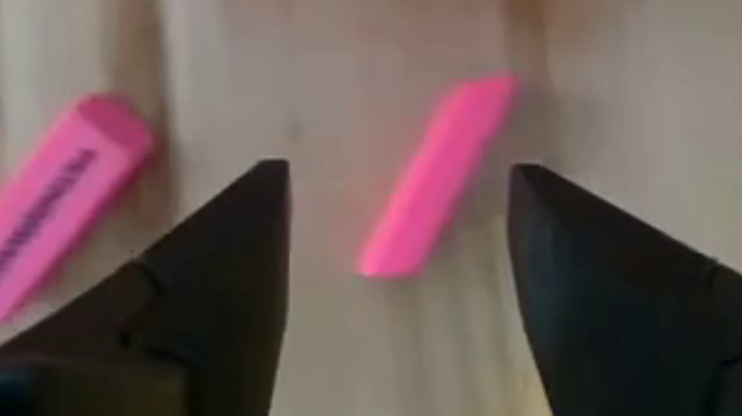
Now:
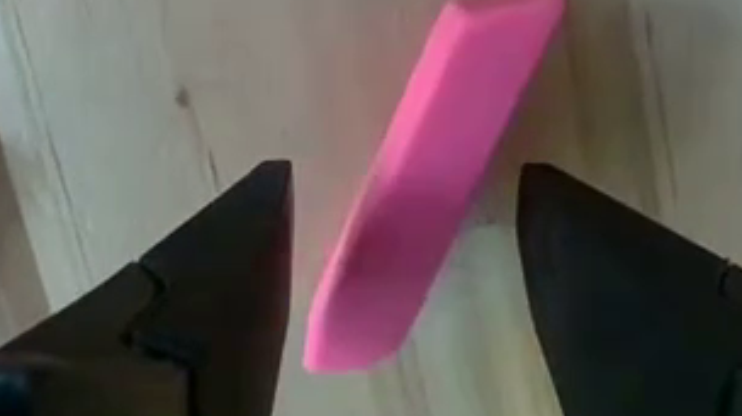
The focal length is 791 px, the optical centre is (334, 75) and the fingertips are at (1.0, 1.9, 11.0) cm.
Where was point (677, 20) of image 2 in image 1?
[573, 104]
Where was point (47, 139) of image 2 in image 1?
[203, 146]
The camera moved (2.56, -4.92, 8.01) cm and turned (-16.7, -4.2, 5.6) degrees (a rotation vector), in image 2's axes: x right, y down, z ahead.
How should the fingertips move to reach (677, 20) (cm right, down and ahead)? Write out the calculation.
In image 1: (573, 104)
Lens distortion: small
Without the rotation = (573, 104) rotated by (16.7, 4.2, -5.6) degrees = (639, -162)
Parallax in y = -162 - 20 = -182 px
Pixels from centre = -162 - 75 = -237 px
Depth = (focal length * move down - pixels from centre * move ahead) / parallax = (791 * (-4.92) - (-237) * 8.01) / (-182) = (-3891.72 - (-1898.37)) / (-182) = -1993.35 / (-182) = 11.0 cm
Right of the camera = (x - centre x) * depth / focal length = (677 - 334) * 11.0 / 791 = 4.8 cm
Down from the camera = (y - centre y) * depth / focal length = (20 - 75) * 11.0 / 791 = -0.8 cm
From the fingertips = (right, down, depth) - fingertips = (4.8, -0.8, 11.0) - (1.0, 1.9, 11.0) = (3.8, -2.7, 0.0) cm
Is that point where the fingertips would close? no
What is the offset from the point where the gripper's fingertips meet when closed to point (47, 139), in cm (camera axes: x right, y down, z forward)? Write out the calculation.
In image 1: (203, 146)
Lens distortion: small
Without the rotation = (203, 146) rotated by (16.7, 4.2, -5.6) degrees = (257, -76)
Parallax in y = -76 - 139 = -215 px
Pixels from centre = -76 - 75 = -151 px
Depth = (focal length * move down - pixels from centre * move ahead) / parallax = (791 * (-4.92) - (-151) * 8.01) / (-215) = (-3891.72 - (-1209.51)) / (-215) = -2682.21 / (-215) = 12.5 cm
Right of the camera = (x - centre x) * depth / focal length = (47 - 334) * 12.5 / 791 = -4.5 cm
Down from the camera = (y - centre y) * depth / focal length = (139 - 75) * 12.5 / 791 = 1.0 cm
From the fingertips = (right, down, depth) - fingertips = (-4.5, 1.0, 12.5) - (1.0, 1.9, 11.0) = (-5.5, -0.9, 1.5) cm
Is that point where the fingertips would close? no
